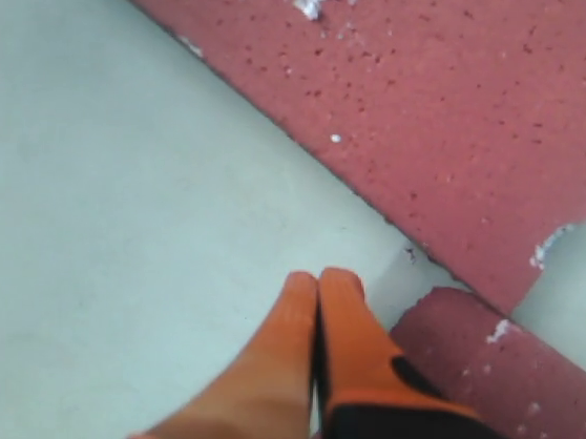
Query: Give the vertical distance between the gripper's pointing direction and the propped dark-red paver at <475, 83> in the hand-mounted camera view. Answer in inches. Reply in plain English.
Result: You need 1.8 inches up.
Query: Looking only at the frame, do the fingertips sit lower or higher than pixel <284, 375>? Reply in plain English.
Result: The fingertips are higher in the frame.
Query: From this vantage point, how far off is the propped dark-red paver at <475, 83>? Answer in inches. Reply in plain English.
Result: The propped dark-red paver at <475, 83> sits about 5.5 inches away.
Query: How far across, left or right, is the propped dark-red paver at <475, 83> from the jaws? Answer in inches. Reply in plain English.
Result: From here, 1.6 inches right.
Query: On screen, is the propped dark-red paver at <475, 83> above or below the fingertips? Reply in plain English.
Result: In the shot, the propped dark-red paver at <475, 83> is above the fingertips.
